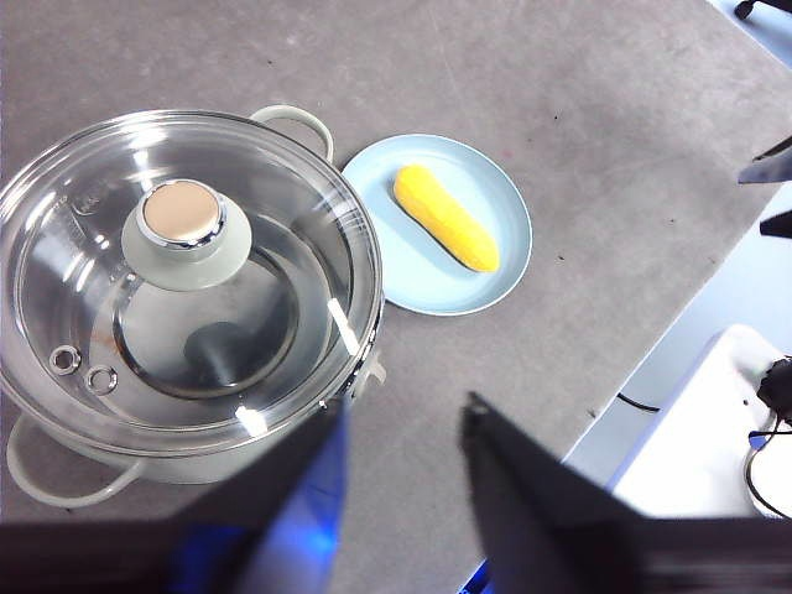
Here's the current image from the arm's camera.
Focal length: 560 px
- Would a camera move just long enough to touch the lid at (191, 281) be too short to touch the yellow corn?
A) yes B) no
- A)
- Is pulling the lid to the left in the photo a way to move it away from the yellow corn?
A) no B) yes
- B)
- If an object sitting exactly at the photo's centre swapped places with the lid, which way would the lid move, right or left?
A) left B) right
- B)
